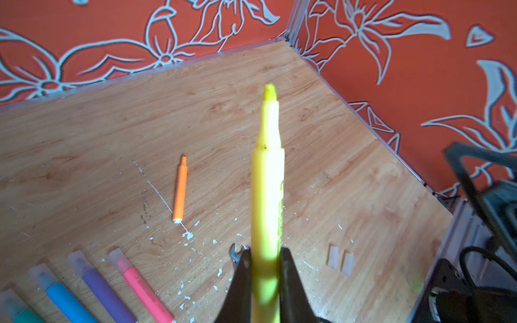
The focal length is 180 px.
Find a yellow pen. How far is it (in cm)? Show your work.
Location: (268, 155)
Opposite edges: (251, 203), (282, 204)
Size in pixels = √((282 - 251)² + (204 - 203)²) = 31 px
True size ≈ 1.4 cm
Distance from the camera = focal length × true size / size in pixels = 180 × 1.4 / 31 = 8.1 cm
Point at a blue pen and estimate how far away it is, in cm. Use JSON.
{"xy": [49, 279], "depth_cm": 24.2}
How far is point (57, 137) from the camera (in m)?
0.33
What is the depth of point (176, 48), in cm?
47.5
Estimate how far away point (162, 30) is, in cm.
42.4
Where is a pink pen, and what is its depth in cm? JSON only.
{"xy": [124, 267], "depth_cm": 26.1}
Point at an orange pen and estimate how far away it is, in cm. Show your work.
Location: (182, 172)
Opposite edges: (177, 223), (183, 154)
Size in pixels = √((183 - 177)² + (223 - 154)²) = 69 px
True size ≈ 12.1 cm
Distance from the camera = focal length × true size / size in pixels = 180 × 12.1 / 69 = 31.6 cm
